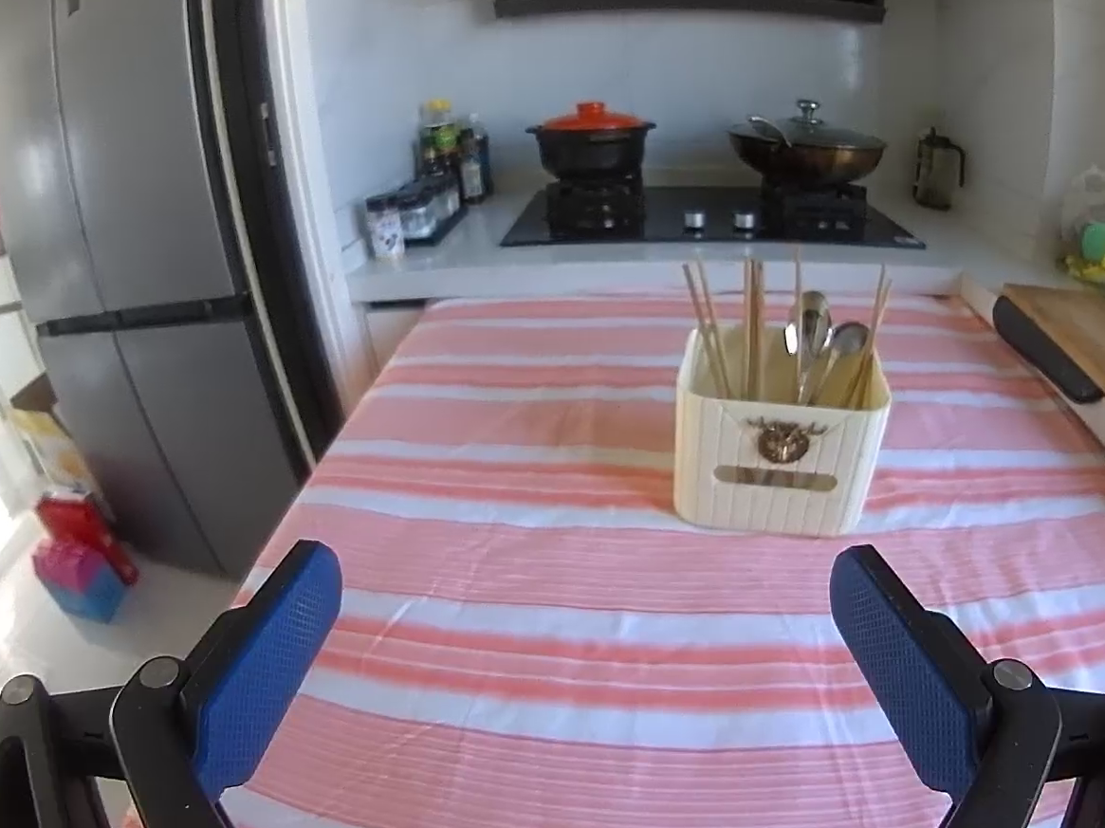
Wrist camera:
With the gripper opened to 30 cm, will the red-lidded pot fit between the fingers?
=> Yes.
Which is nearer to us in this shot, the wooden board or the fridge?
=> The wooden board.
